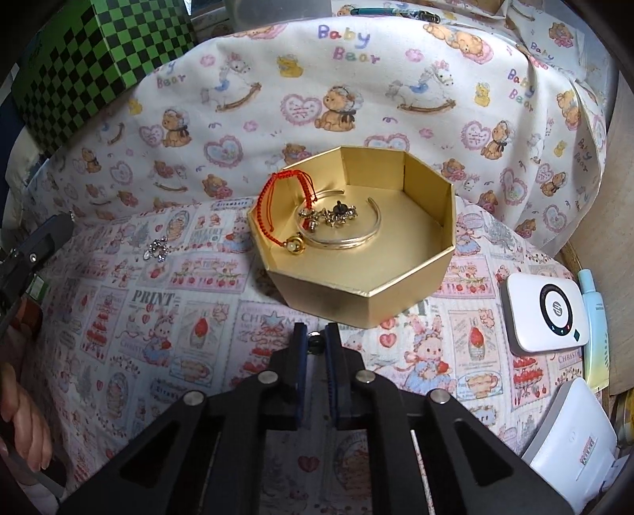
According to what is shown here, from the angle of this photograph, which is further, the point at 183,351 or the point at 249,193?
the point at 249,193

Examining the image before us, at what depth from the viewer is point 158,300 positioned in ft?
0.531

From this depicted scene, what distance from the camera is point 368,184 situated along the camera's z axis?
18.8 cm

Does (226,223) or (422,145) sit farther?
(226,223)

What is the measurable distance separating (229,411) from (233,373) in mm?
72

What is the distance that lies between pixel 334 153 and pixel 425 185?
72mm

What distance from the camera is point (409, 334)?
0.120m

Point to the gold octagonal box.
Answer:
(400, 273)

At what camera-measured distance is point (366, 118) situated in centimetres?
14.6

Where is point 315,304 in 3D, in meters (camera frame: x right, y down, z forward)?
(0.000, 0.019, 0.124)

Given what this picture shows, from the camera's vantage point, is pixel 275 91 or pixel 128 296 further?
pixel 128 296

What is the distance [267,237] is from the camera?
152 millimetres

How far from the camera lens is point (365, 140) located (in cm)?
16.2

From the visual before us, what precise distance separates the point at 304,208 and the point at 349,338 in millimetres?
101

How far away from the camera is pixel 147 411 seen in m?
0.113

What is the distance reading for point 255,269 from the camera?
16.7cm

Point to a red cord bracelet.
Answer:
[277, 202]

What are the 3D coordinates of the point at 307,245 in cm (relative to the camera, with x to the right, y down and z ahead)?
(-0.5, -1.5, 16.7)

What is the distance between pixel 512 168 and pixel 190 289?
0.918 feet
